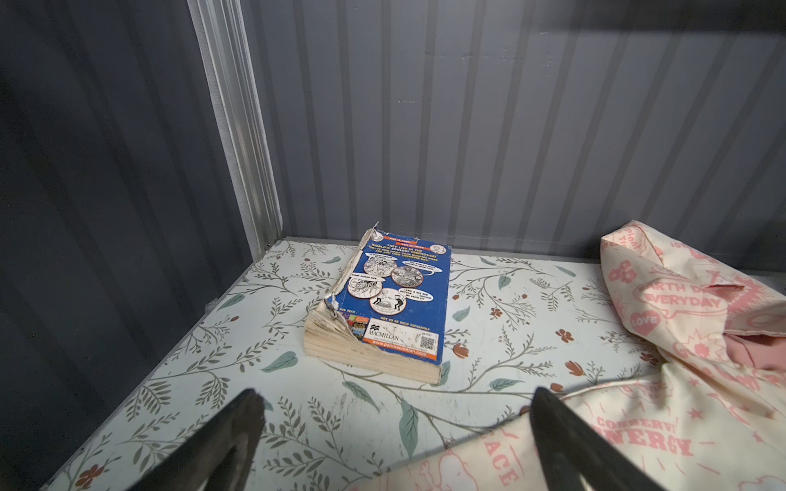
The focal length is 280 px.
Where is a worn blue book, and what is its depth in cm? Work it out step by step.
Location: (386, 300)
Opposite edges: (331, 289), (446, 314)
Apparent size = √((446 - 331)² + (314 - 289)²) = 118 px
Actual size ≈ 12.4 cm
Distance = focal length · actual size / apparent size = 280 · 12.4 / 118 = 29.4 cm
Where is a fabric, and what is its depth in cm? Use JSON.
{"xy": [694, 420], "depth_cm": 20.8}
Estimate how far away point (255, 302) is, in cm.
33.1
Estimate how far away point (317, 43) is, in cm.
36.0
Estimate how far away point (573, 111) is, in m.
0.364
